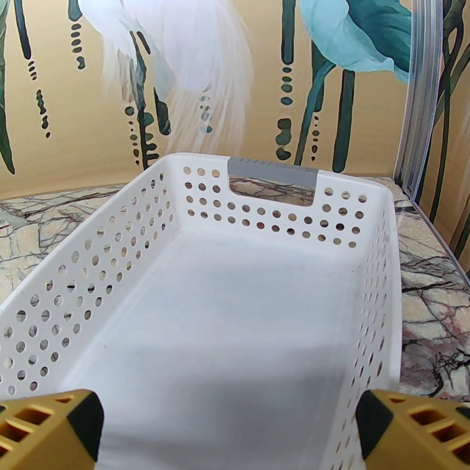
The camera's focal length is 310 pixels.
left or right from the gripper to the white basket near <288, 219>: right
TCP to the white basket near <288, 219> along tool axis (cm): 18.3
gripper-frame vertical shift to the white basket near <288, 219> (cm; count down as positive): 2.2
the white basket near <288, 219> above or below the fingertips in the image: above
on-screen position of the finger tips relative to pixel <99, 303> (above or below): below
